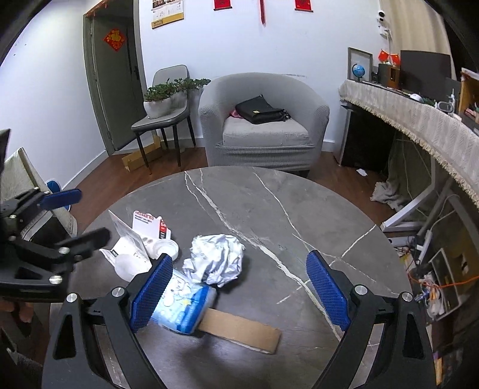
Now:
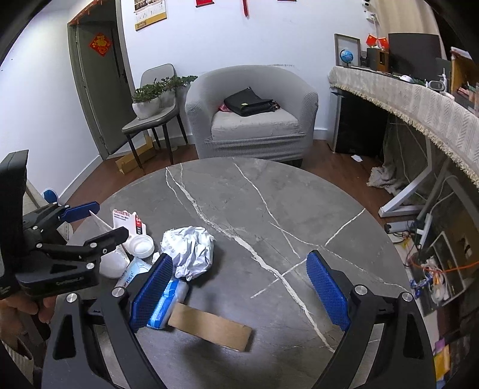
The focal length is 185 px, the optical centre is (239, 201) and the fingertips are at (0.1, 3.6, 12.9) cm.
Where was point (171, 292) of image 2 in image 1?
[201, 297]
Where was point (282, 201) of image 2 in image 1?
[302, 214]
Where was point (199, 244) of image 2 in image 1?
[231, 252]
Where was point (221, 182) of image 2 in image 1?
[243, 191]
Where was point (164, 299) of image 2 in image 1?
[194, 304]
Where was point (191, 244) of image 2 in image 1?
[224, 252]
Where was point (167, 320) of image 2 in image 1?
[197, 325]
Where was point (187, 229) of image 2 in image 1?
[219, 236]
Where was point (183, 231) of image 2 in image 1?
[214, 239]
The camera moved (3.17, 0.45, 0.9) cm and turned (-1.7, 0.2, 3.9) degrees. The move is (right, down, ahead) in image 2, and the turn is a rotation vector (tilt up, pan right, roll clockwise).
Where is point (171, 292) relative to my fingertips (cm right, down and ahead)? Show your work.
Match in image 1: (201, 297)
Lens distortion: too large to triangulate
Depth by eye ≈ 13.9 cm
Right of the camera ≈ -6.0 cm
Down from the camera ≈ 7.9 cm
From the fingertips = (right, down, depth) - fingertips = (-6.0, 7.9, 13.9) - (0.1, 3.6, 12.9) = (-6.1, 4.3, 1.0) cm
Would the fingertips close on that exact spot? no
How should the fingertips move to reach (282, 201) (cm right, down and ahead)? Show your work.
Match in image 1: (302, 214)
Lens distortion: too large to triangulate
Depth by eye ≈ 23.4 cm
Right of the camera ≈ 5.6 cm
Down from the camera ≈ 0.0 cm
From the fingertips = (right, down, depth) - fingertips = (5.6, 0.0, 23.4) - (0.1, 3.6, 12.9) = (5.5, -3.6, 10.5) cm
Would the fingertips close on that exact spot? no
